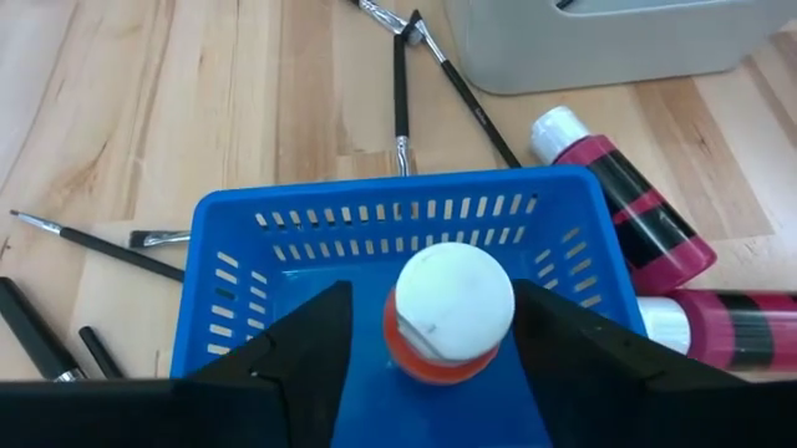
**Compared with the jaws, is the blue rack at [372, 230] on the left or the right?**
left

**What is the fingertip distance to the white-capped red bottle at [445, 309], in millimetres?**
21 mm

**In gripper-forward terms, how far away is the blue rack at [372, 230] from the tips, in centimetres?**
7.0 cm

